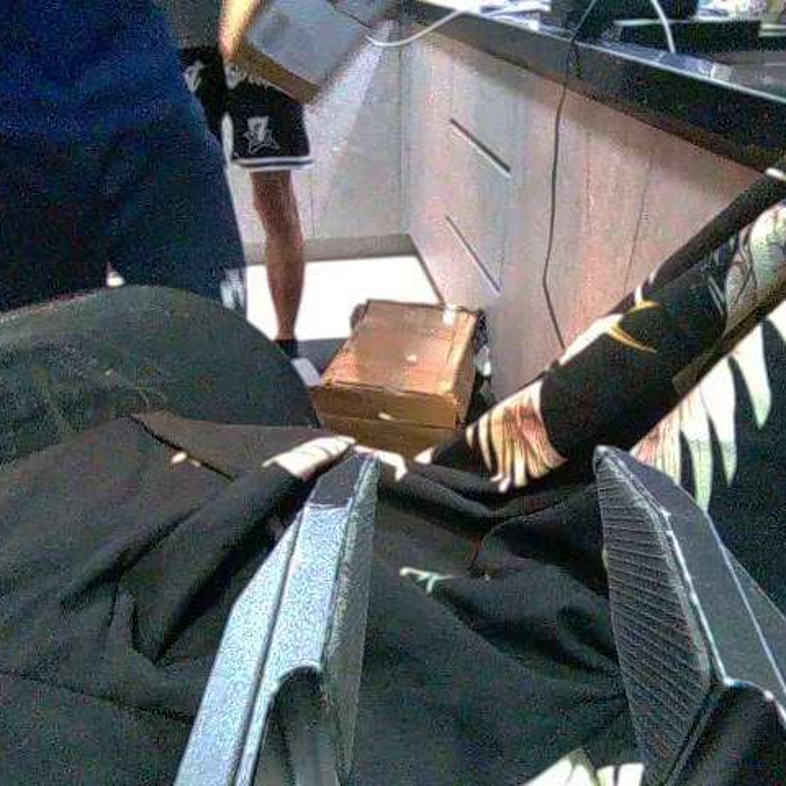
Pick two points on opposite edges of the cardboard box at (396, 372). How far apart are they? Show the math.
Physical size ~ 24.5 cm
Edges: (337, 357), (470, 391)
Size in the image = sqrt((470 - 337)**2 + (391 - 357)**2) = 137 px
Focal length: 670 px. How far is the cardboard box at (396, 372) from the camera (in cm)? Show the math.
Distance = focal length * physical size / size in the image = 670 * 24.5 / 137 = 119.8 cm
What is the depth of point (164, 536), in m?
0.226
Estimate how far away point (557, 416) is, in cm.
25.5
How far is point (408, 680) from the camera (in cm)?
20.3
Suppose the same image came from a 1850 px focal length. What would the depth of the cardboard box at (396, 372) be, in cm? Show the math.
Distance = focal length * physical size / size in the image = 1850 * 24.5 / 137 = 330.8 cm
